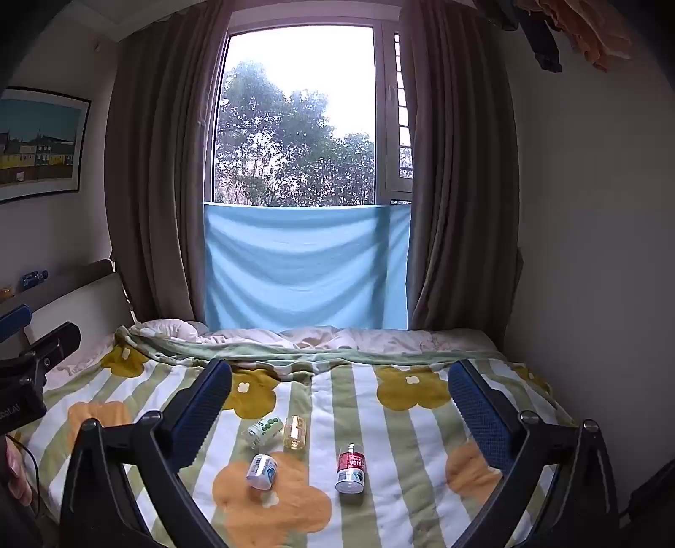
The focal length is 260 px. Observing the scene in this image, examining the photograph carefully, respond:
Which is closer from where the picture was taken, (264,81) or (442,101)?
(442,101)

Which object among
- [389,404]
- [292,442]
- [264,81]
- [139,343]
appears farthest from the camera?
[264,81]

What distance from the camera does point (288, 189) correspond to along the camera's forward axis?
1.137 m

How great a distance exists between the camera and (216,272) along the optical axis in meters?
1.229

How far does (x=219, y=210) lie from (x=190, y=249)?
235 mm

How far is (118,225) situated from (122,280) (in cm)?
30.6

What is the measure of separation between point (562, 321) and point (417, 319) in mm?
591

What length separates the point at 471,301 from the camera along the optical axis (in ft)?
3.218

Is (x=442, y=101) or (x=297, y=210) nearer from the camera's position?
(x=442, y=101)

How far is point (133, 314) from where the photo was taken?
1150 millimetres

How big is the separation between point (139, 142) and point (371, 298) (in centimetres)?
143.5

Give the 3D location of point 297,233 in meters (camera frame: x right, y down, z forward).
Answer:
(-0.193, -0.246, 1.173)

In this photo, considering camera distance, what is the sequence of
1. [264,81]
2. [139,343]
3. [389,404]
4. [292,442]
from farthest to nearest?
[264,81], [139,343], [389,404], [292,442]

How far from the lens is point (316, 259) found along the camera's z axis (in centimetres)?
120.2

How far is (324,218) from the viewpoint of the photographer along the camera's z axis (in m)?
1.143

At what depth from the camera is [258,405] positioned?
71.4 centimetres

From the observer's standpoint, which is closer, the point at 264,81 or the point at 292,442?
the point at 292,442

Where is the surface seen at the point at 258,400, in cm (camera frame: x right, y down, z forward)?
(-25.0, 35.1, 72.9)

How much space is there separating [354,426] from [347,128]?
3.813 feet

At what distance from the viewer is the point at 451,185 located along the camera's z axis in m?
0.808

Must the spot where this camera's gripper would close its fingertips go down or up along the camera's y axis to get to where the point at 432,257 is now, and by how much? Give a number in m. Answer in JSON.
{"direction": "up", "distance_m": 0.147}

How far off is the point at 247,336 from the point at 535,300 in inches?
43.71

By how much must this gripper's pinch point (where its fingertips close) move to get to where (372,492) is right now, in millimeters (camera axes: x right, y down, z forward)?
(74, 424, 321)

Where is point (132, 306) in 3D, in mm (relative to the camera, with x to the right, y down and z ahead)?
(-1160, 106, 1122)

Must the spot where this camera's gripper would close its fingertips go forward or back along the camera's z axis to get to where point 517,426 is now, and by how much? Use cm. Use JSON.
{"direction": "back", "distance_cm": 6.8}

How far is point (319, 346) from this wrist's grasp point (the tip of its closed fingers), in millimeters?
895

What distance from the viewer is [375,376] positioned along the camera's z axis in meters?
0.815
